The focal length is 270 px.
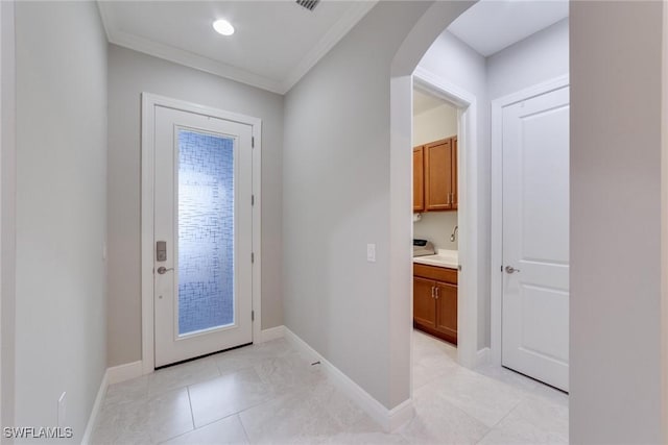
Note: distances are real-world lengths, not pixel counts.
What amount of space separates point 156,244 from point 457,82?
9.66ft

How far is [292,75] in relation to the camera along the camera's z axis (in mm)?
2744

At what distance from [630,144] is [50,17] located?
6.58 feet

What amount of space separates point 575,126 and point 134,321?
9.88 ft

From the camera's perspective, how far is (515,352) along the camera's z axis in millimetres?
2316

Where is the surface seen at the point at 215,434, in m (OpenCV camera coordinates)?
(-0.72, 1.29, 1.63)

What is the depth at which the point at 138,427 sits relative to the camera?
1.67 m

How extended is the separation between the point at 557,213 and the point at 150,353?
139 inches

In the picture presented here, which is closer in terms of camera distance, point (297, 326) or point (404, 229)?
point (404, 229)

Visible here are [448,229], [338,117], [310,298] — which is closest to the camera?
[338,117]

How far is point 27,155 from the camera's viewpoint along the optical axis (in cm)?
87

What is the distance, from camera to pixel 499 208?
2.39 metres

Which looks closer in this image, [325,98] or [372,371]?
[372,371]

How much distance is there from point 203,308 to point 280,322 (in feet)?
2.78

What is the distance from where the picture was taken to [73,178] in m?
1.32

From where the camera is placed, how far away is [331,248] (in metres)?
2.25

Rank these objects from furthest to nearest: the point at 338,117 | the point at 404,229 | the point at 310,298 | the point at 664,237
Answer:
the point at 310,298 > the point at 338,117 > the point at 404,229 > the point at 664,237

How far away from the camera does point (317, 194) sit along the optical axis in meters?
2.42

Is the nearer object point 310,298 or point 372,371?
point 372,371

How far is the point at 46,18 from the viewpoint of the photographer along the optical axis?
102 cm

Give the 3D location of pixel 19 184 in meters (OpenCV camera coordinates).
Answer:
(-0.97, -0.12, 0.82)

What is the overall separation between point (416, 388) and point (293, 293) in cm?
142

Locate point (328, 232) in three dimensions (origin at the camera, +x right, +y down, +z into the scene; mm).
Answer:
(-49, 90, 2297)
